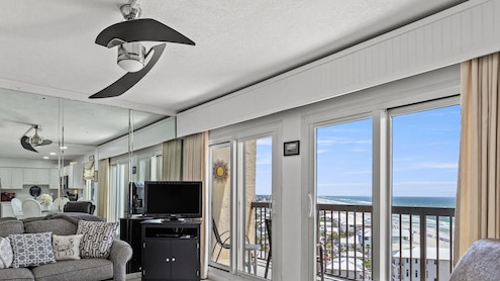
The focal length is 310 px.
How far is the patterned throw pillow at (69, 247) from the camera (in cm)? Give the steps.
Opposite edges: (52, 237), (82, 237)
Physical span ~ 34.2 cm
Span in pixels = 82 - 52 = 30 px
Distance = focal length * physical span / span in pixels = 310 * 34.2 / 30 = 353.4 cm
